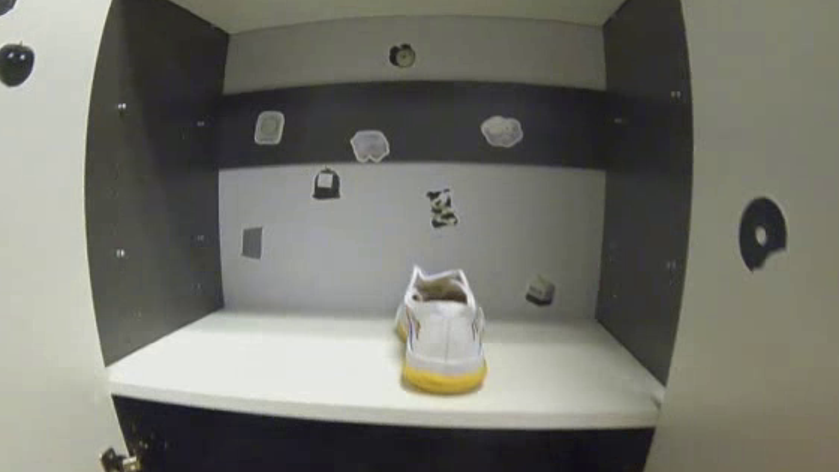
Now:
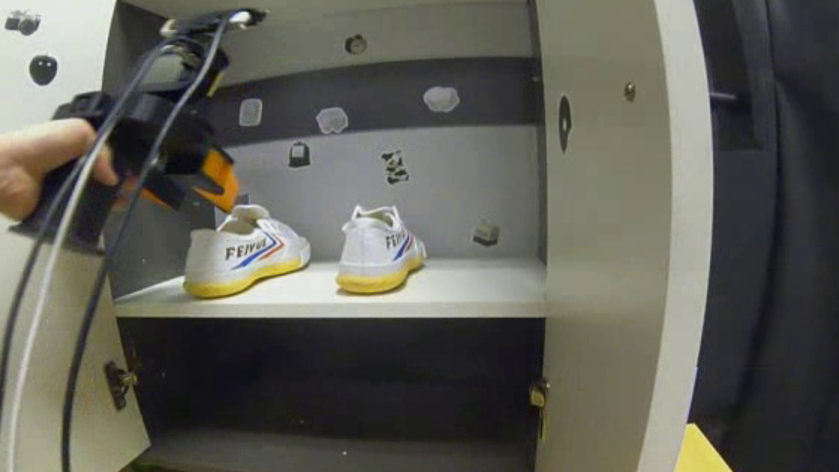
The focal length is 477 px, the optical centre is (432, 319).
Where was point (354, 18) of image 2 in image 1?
[403, 24]
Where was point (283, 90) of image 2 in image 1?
[311, 104]
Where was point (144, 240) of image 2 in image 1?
[141, 287]
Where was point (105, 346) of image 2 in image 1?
[100, 428]
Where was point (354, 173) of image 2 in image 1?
[392, 211]
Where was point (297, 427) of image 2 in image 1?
out of view
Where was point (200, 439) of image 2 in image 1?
out of view
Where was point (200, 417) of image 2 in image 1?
out of view
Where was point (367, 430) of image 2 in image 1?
out of view
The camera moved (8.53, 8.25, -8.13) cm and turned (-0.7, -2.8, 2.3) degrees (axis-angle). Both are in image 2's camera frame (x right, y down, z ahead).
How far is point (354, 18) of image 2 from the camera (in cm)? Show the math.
Same point in image 1: (403, 24)
Lens distortion: too large to triangulate
Estimated depth ~ 57.3 cm
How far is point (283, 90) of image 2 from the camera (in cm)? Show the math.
Same point in image 1: (311, 104)
Lens distortion: too large to triangulate
Estimated depth ~ 61.8 cm
